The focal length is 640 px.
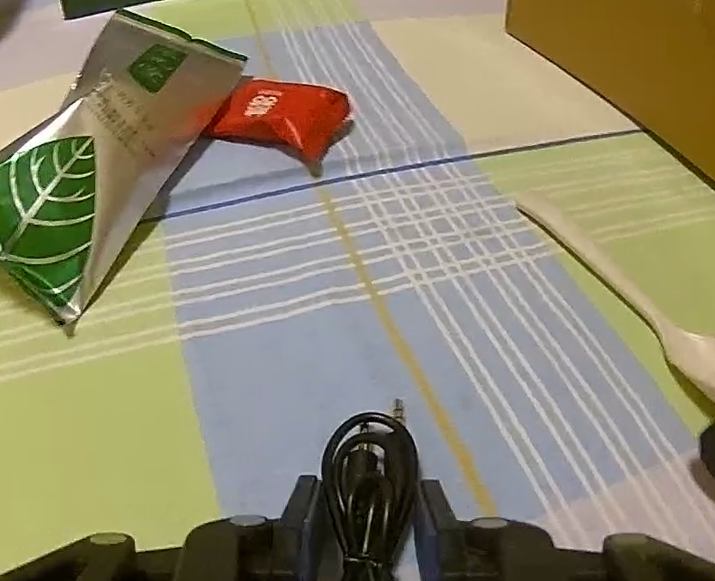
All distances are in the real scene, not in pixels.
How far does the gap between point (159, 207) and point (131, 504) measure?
0.141 m

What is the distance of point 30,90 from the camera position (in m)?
0.356

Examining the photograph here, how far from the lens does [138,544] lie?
6.28 inches

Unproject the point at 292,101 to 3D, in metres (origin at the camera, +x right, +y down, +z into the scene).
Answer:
(-0.030, -0.088, 0.289)

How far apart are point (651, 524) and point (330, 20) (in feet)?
1.241

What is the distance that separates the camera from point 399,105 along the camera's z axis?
0.331 m

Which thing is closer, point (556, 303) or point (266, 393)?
point (266, 393)

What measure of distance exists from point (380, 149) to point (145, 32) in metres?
0.143

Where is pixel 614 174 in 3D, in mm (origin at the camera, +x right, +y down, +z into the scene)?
(125, -59, 294)

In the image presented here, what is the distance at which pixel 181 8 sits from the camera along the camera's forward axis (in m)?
0.442

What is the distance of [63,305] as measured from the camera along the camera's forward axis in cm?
21.9

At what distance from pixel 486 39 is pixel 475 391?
0.291m

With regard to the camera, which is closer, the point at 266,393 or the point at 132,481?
the point at 132,481

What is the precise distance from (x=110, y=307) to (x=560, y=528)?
0.172m

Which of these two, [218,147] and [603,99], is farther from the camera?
[603,99]

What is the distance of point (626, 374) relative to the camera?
204 mm

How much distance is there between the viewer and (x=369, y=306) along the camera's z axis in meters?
0.226

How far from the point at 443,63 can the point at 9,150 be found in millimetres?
253

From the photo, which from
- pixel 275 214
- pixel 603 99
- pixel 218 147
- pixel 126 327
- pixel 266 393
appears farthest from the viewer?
pixel 603 99

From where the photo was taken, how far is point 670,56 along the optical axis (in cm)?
28.7

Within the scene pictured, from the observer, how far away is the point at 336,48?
38.3cm

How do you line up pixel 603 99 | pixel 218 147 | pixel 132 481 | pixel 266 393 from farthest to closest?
pixel 603 99 → pixel 218 147 → pixel 266 393 → pixel 132 481

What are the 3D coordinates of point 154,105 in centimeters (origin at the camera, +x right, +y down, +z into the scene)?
(-8.9, -8.3, 26.5)
